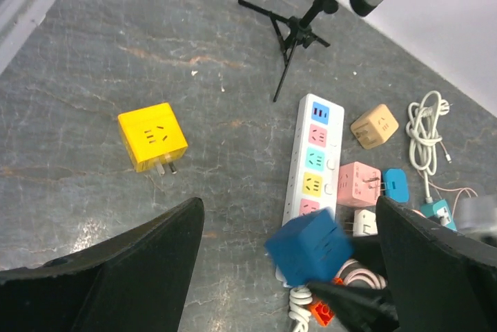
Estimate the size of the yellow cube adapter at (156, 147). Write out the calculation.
Real size ≈ 8.0 cm
Endpoints: (146, 107), (163, 174)
Size in pixels = √((163 - 146)² + (174 - 107)²) = 69 px
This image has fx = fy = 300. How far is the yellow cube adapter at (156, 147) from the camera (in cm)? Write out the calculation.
Distance from the camera = focal length · real size / size in pixels = 300 · 8.0 / 69 = 34.8 cm
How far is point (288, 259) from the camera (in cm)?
30.0
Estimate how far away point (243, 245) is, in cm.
42.0
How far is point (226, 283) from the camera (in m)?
0.398
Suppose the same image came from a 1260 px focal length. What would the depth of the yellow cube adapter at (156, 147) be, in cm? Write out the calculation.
Distance from the camera = focal length · real size / size in pixels = 1260 · 8.0 / 69 = 146.1 cm
